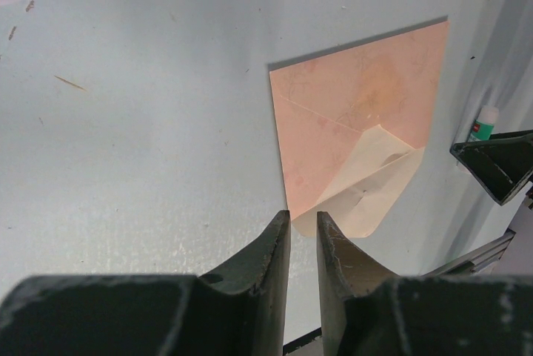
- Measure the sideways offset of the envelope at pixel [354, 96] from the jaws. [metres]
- Right by 0.036 m
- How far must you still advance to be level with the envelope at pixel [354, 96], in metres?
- 0.102 m
